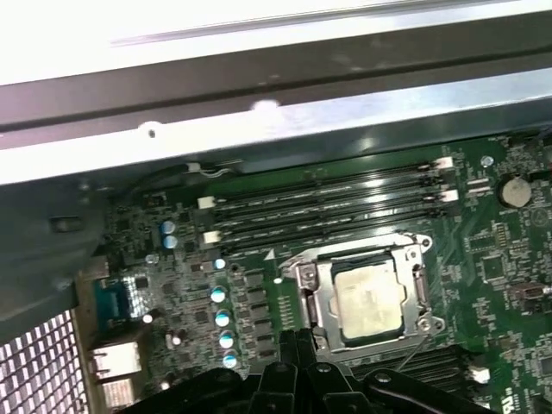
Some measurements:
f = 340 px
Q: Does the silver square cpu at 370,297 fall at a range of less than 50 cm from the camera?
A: Yes
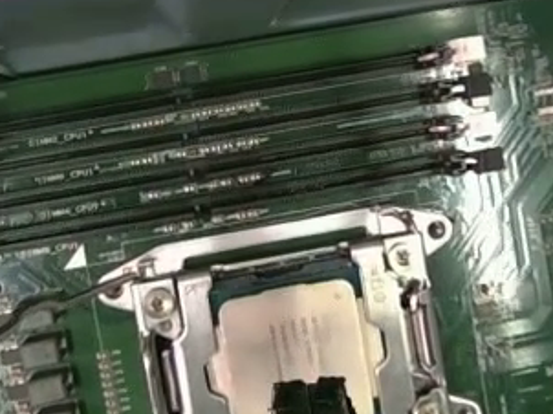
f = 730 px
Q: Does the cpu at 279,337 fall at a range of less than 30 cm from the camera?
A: Yes
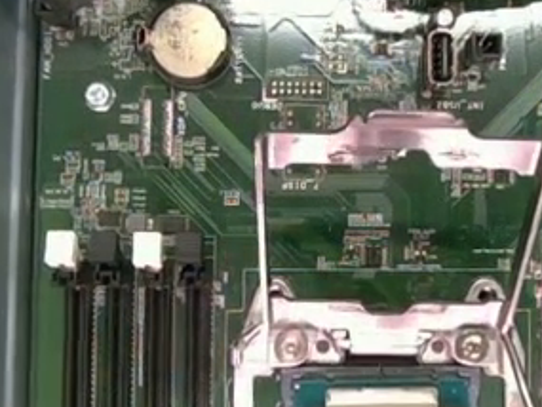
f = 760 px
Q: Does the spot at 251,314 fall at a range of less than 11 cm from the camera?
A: No
